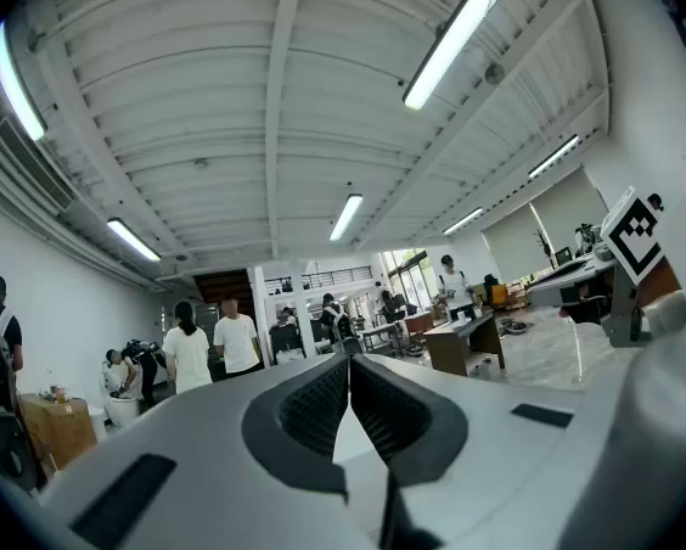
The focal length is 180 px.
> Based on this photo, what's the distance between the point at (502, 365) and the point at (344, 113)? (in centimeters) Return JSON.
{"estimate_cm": 316.9}
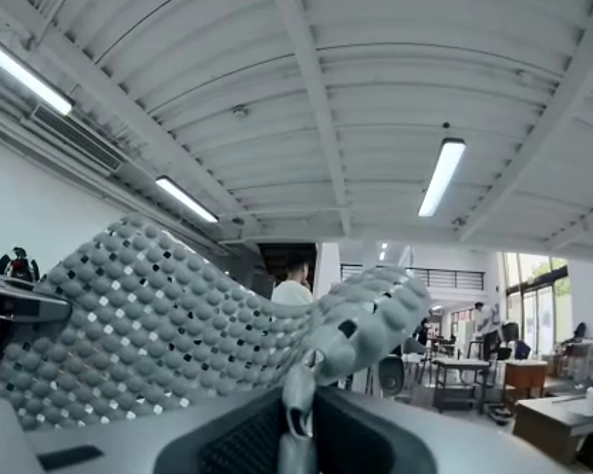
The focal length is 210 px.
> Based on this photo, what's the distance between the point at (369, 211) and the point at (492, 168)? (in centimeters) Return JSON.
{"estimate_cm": 168.0}
